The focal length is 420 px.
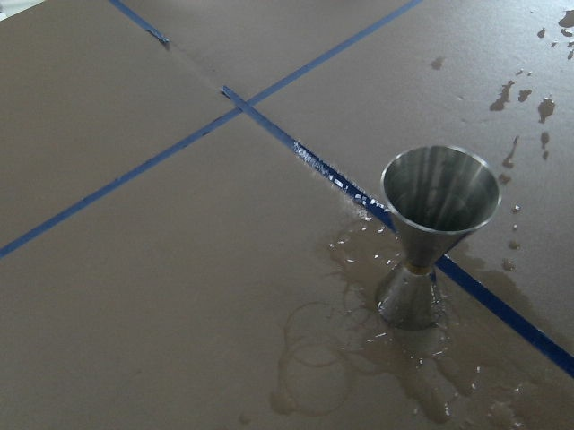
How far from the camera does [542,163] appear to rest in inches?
12.35

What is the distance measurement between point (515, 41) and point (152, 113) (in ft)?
1.17

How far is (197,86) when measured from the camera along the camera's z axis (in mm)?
424

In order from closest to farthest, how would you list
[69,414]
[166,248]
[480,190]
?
[480,190]
[69,414]
[166,248]

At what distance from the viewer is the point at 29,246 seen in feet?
1.09

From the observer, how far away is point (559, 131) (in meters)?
0.33

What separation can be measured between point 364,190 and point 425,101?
113 mm

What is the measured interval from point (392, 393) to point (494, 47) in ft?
1.12

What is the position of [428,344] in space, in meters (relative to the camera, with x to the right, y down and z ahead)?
(0.084, 0.076, 0.249)

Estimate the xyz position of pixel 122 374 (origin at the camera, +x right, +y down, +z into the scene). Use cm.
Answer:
(-10.5, 9.9, 26.4)

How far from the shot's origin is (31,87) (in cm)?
46.3

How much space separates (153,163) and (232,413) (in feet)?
0.73

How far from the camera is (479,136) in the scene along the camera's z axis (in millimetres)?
337

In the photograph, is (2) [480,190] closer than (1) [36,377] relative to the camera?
Yes

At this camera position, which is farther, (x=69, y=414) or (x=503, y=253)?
(x=503, y=253)

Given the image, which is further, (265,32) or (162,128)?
(265,32)

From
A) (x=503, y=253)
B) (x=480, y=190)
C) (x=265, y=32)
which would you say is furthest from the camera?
(x=265, y=32)

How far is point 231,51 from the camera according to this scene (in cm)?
45.2

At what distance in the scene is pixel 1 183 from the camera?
380mm

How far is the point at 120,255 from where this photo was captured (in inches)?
12.45

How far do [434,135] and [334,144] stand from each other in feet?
0.27

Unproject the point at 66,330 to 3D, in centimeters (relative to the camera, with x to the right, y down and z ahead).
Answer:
(-15.2, 7.8, 28.6)

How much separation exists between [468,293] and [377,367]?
0.08 metres
